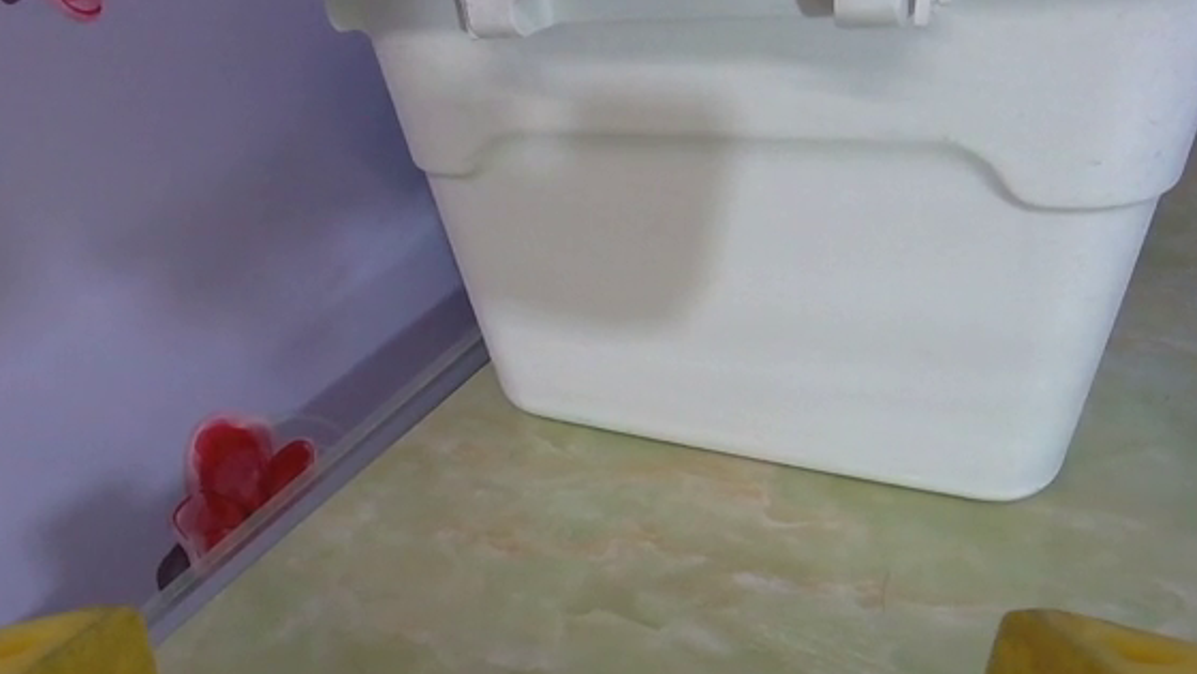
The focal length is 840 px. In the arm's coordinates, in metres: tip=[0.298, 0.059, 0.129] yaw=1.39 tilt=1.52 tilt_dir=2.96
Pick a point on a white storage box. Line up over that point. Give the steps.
White storage box: pixel (802, 123)
Going straight down, the gripper lands: below the image
Gap right in the image ≈ 0.055 m
Gap up in the image ≈ 0.126 m
Image right, in the arm's axes = (cos(yaw), sin(yaw)) = (cos(1.39), sin(1.39)) = (0.180, 0.984)
Image up, in the arm's axes = (-sin(yaw), cos(yaw)) = (-0.984, 0.180)
Move = gap right × image right + gap up × image up = 0.055 × (0.180, 0.984) + 0.126 × (-0.984, 0.180) = (-0.114, 0.077) m
Target = tip + move = (0.298, 0.059) + (-0.114, 0.077) = (0.184, 0.136) m
Distance to move = √((-0.114)² + 0.077²) = 0.138 m
Lined up before the move (within 0.02 m)? 0.138 ≥ 0.02, so no
